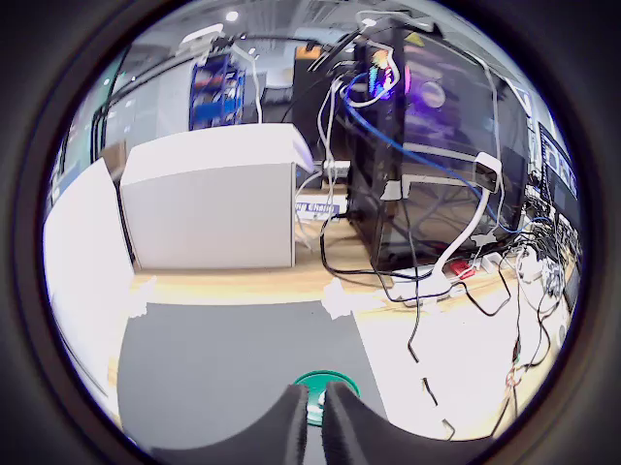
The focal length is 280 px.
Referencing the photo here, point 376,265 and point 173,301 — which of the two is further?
point 376,265

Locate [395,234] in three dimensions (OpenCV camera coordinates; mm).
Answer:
(139, -9, 456)

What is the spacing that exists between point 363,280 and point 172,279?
14.05 inches

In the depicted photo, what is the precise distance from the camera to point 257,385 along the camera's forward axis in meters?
0.29

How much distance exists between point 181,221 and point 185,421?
0.34 m

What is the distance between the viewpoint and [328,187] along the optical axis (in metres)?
0.84

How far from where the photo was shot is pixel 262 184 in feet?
1.33

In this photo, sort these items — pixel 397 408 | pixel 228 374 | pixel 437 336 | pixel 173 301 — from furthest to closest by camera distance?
1. pixel 173 301
2. pixel 437 336
3. pixel 228 374
4. pixel 397 408

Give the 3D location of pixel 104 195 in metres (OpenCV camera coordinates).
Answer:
(-0.376, -0.081, 0.316)

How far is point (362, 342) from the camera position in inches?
13.88

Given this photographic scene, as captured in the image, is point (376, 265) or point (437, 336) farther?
point (376, 265)

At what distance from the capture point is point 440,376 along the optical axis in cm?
28.1

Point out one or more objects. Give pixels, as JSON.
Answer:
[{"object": "green lid", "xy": [330, 378]}]

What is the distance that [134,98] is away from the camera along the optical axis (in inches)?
89.55

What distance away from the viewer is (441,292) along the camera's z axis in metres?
0.42

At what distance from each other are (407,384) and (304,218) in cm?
46.9

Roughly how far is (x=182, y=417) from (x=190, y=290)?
26.6cm

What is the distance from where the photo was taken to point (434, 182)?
0.41m
